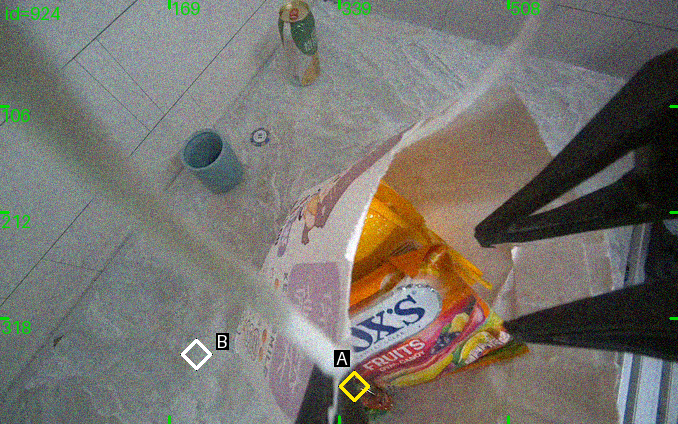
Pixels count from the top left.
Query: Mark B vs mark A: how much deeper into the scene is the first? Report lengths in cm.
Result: 27.1cm
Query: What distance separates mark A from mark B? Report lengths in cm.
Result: 36.3cm
